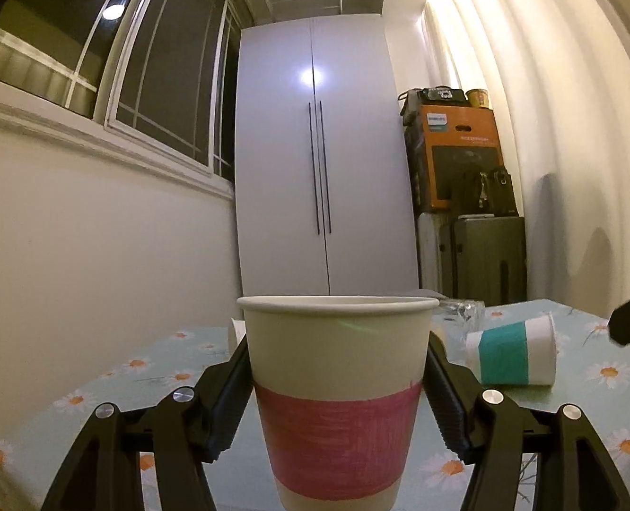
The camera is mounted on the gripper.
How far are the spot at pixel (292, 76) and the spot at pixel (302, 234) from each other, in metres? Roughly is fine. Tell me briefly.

1.0 m or so.

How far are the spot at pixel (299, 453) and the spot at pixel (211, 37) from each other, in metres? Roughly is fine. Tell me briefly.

2.0 m or so.

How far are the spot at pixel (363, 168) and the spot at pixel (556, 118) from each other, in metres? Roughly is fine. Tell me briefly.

1.0 m or so.

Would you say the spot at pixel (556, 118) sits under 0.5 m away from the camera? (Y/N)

N

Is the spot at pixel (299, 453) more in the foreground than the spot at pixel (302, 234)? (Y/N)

Y

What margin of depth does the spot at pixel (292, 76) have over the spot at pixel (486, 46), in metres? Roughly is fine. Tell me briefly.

0.5 m.

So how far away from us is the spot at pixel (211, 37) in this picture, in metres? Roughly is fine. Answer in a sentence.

It's about 1.3 m away.

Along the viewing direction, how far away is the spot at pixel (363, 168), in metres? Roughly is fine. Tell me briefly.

Around 1.6 m.

